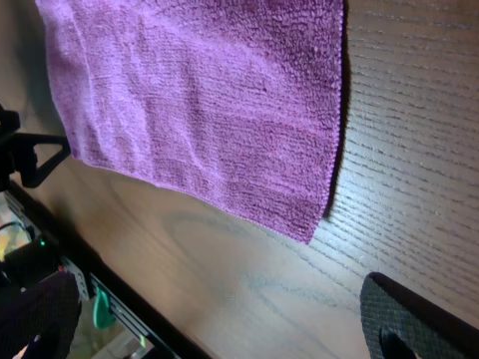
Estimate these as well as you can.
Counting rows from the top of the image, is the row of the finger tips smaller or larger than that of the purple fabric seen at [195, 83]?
larger
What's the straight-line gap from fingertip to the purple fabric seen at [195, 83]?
15.3 cm
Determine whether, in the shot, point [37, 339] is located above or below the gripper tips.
below
